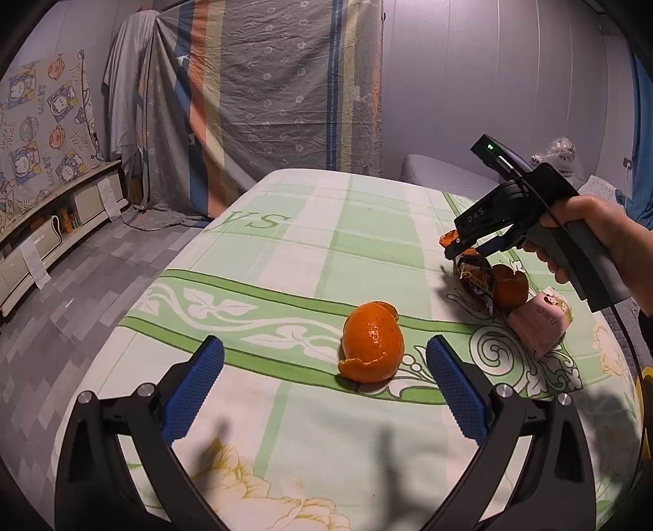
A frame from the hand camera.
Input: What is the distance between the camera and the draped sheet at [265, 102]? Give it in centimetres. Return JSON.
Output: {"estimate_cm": 112.7}
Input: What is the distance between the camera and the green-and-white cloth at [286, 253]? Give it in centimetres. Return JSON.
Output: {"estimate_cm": 29.7}
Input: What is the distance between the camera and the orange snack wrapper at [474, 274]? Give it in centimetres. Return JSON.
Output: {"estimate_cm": 24.9}
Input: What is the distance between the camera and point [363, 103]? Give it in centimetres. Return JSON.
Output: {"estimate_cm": 107.7}
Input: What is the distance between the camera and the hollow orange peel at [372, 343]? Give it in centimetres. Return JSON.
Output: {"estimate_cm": 16.7}
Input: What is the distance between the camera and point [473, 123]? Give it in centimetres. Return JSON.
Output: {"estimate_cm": 138.8}
